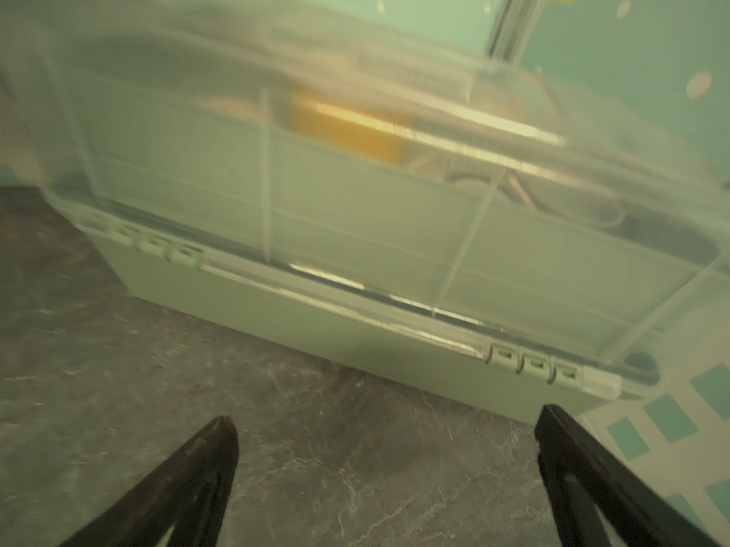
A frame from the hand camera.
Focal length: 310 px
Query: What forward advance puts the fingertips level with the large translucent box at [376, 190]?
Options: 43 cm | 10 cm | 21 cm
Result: 10 cm
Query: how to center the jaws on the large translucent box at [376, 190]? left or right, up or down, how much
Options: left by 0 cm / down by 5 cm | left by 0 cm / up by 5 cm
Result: left by 0 cm / up by 5 cm
